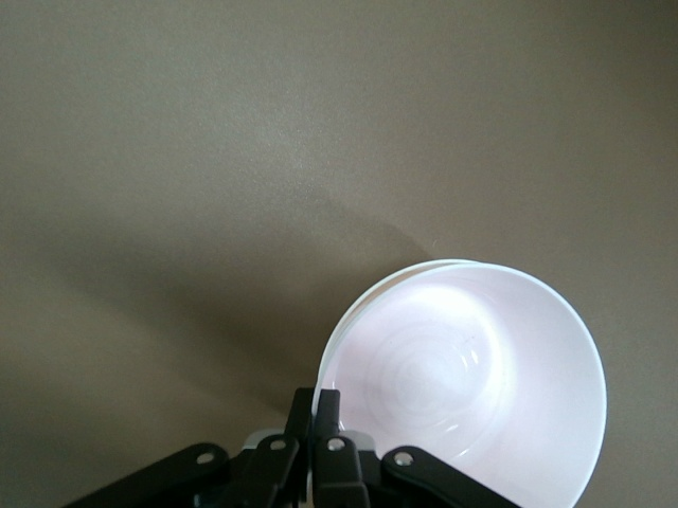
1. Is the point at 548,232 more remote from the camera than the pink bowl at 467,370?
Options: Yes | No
Yes
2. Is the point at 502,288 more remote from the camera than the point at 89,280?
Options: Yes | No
No
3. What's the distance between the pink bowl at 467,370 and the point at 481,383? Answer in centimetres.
0.9 cm
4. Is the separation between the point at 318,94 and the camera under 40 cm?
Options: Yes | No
Yes
